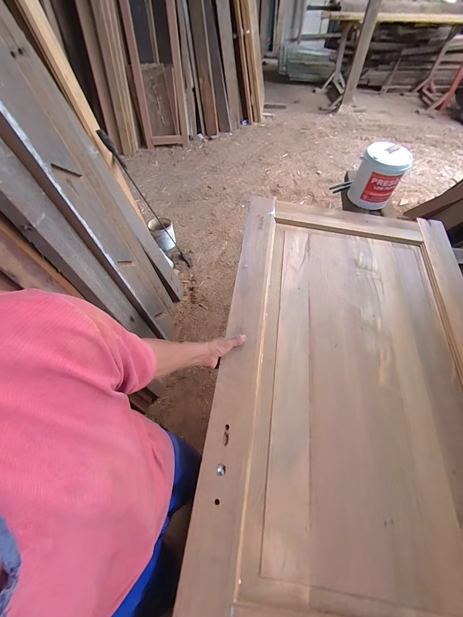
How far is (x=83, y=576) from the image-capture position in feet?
0.859

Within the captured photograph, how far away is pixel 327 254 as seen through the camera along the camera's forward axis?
39.55 inches

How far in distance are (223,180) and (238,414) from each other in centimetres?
254.7

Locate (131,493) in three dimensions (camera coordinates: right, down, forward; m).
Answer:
(-0.117, 0.217, 0.317)

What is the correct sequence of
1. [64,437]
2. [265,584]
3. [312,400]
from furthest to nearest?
[312,400] > [265,584] > [64,437]

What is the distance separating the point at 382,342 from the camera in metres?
0.815

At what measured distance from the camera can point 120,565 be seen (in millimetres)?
355

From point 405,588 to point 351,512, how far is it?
146 mm

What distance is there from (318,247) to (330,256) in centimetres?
6.1

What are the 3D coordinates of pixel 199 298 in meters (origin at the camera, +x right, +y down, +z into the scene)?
(-0.215, -0.066, 1.802)

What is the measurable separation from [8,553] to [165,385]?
1.333 meters

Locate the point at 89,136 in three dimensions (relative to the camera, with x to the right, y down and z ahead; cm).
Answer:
(-54.0, -65.6, 102.9)

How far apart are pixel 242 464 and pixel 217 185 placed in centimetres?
258.7

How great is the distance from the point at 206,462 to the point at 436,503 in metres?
0.516

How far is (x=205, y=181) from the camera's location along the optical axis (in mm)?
2686

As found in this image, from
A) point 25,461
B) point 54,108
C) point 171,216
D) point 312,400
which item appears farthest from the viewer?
point 171,216

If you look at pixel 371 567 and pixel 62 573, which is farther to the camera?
pixel 371 567

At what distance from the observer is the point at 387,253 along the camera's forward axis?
103.1 cm

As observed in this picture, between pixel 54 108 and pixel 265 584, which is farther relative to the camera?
pixel 54 108

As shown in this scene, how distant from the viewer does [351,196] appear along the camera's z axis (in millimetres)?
1223

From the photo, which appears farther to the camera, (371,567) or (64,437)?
(371,567)

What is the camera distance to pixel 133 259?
124.8 centimetres

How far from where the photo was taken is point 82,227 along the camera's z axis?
3.099 ft
